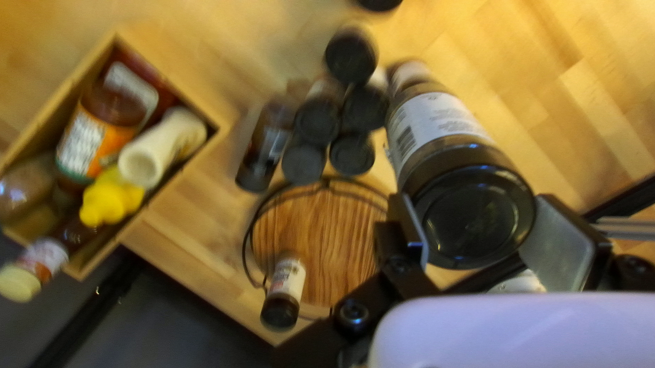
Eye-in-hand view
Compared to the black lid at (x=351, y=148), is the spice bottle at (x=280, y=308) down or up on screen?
down

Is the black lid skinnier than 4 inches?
yes

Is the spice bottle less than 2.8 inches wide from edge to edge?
yes

